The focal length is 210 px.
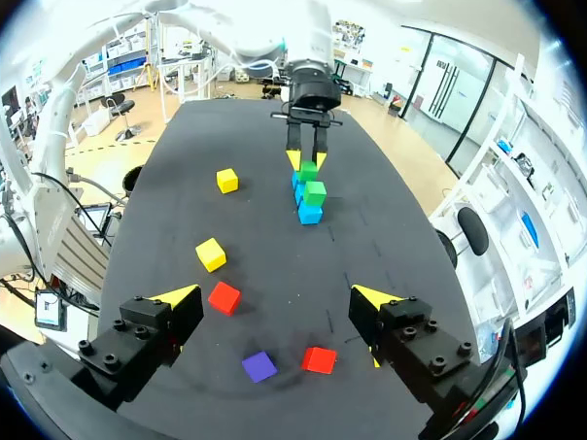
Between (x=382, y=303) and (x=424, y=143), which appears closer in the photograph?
(x=382, y=303)

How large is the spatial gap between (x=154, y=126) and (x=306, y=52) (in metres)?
2.43

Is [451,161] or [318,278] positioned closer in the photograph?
[318,278]

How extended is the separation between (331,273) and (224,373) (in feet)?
0.69

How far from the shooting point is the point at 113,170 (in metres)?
1.32

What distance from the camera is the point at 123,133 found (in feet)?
5.50

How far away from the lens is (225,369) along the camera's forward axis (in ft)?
0.62

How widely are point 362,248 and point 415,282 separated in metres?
0.13

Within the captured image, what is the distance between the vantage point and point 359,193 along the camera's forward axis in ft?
1.44

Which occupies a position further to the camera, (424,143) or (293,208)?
(424,143)

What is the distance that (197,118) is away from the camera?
0.53 metres

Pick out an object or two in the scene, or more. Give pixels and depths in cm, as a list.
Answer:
- purple cube [259,365]: 18.0 cm
- red cube [319,359]: 19.6 cm

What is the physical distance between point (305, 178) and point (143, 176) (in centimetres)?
34.5

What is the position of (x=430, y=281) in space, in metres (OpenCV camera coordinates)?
(0.271, 0.121, 0.328)

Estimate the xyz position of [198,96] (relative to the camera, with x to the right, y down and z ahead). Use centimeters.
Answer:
(-133.6, -177.4, 232.3)

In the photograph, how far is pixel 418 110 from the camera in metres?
3.47

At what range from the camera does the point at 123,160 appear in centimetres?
141.6

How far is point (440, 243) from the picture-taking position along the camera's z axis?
0.40 m
